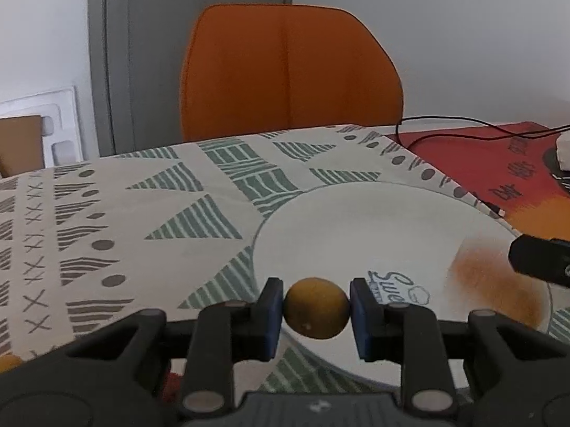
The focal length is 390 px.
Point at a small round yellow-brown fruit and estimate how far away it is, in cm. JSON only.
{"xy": [316, 317], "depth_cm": 12.8}
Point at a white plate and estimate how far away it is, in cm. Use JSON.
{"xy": [375, 222], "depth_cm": 31.9}
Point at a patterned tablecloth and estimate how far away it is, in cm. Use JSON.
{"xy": [61, 222], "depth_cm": 29.2}
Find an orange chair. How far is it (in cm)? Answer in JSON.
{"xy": [291, 70], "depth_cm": 76.7}
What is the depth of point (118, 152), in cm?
150.5
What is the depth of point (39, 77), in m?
1.19
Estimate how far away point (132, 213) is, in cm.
31.8
